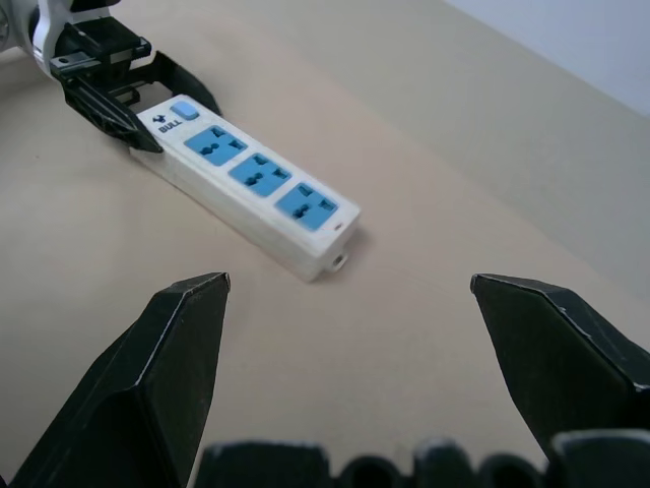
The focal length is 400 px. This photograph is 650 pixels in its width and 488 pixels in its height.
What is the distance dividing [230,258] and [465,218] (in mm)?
204

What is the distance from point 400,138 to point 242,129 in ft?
0.503

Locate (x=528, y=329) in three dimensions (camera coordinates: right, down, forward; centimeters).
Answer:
(4.2, 1.7, 7.9)

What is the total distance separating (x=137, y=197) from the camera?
0.281 meters

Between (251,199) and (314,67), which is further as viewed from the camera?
(314,67)

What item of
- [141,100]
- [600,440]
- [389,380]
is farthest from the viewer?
[141,100]

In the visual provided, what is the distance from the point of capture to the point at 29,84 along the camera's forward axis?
1.047 feet

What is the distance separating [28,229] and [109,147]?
84mm

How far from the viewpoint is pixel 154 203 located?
11.07 inches

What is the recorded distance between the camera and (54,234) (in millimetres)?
252

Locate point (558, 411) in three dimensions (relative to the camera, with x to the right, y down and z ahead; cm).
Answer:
(4.2, 3.0, 7.1)

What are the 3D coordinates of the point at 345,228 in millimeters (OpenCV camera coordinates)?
(17, -11, 267)

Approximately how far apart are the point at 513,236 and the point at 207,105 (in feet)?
0.930

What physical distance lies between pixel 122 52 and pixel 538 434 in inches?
13.16

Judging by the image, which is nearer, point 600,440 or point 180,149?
point 600,440

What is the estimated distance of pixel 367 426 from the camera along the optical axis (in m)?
0.225

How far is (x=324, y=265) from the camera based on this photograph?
0.884 ft

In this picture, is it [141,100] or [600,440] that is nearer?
[600,440]

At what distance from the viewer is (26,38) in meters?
0.282

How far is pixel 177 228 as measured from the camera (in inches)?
10.79

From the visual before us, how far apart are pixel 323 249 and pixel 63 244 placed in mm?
163

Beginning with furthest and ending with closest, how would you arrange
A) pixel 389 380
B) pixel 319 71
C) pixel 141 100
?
pixel 319 71
pixel 141 100
pixel 389 380

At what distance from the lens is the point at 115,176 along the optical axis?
11.30 inches
